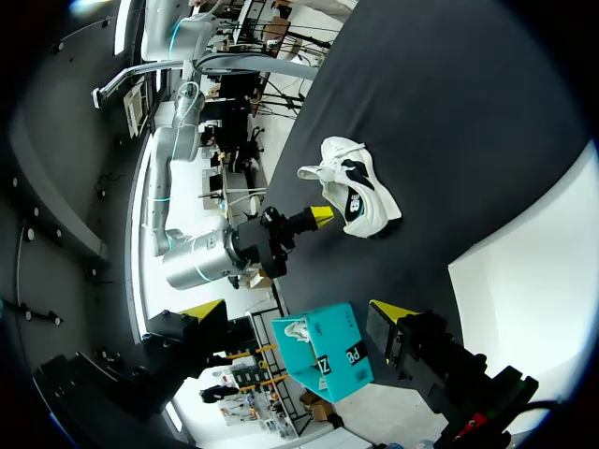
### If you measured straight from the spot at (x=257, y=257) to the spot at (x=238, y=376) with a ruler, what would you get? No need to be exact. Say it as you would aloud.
one hundred nine inches

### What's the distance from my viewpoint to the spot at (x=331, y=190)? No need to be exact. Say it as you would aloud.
sixteen inches

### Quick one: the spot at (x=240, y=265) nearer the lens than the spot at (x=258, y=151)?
yes

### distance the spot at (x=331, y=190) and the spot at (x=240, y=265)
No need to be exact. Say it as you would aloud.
ten inches

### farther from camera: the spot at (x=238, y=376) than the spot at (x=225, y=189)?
no

